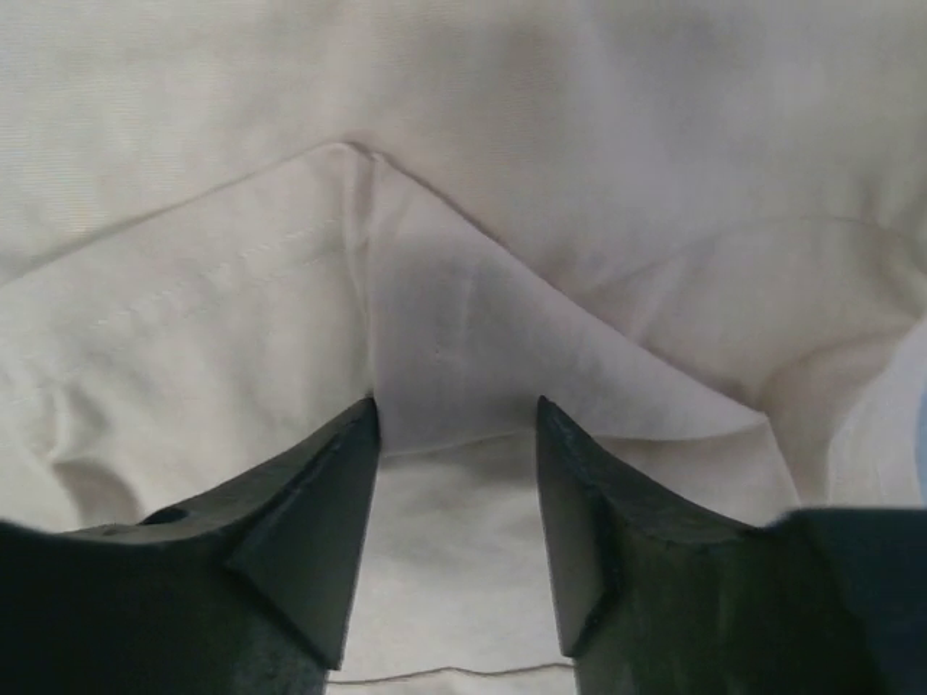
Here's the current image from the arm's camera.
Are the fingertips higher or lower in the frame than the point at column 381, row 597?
Higher.
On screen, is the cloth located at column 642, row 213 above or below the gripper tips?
Above.
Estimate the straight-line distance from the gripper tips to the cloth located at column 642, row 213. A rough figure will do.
Approximately 3 inches.
